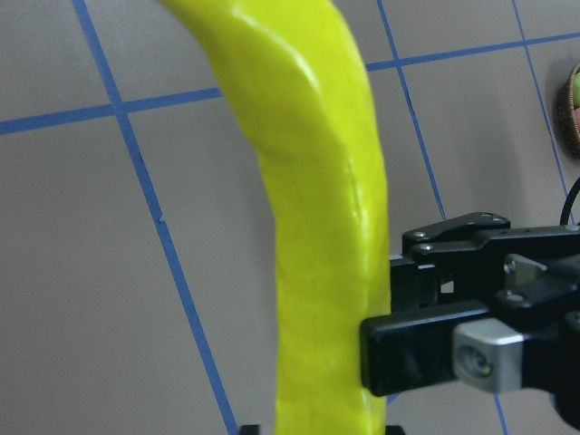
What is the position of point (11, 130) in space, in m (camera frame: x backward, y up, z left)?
(-0.322, 0.068, 0.214)

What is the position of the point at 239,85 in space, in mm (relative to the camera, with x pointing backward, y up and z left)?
(-98, 31, 12)

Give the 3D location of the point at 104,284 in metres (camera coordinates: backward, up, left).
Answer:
(-0.348, -0.054, 0.153)

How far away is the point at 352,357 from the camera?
0.396 feet

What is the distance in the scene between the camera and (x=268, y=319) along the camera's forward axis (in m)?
0.432

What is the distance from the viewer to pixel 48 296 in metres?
0.324

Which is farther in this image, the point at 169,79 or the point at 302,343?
the point at 169,79

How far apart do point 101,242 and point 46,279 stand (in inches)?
1.93

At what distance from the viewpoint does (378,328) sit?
11.4 cm

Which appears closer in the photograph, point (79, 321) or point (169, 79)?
point (79, 321)

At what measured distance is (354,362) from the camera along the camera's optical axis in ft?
0.396

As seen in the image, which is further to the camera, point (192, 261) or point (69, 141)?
point (192, 261)

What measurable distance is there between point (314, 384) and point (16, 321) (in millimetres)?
282

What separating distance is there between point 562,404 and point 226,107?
38.6 cm

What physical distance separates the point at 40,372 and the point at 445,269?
1.018 ft

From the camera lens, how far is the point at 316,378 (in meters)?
0.124

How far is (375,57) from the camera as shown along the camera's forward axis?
56.6cm

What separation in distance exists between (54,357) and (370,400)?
290 millimetres

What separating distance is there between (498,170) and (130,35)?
0.602 metres

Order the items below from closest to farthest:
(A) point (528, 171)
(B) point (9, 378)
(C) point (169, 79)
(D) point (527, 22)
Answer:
(B) point (9, 378) < (C) point (169, 79) < (A) point (528, 171) < (D) point (527, 22)

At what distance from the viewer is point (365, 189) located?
114mm

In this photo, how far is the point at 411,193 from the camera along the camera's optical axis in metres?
0.578

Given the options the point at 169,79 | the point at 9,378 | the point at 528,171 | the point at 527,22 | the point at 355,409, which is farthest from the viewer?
the point at 527,22
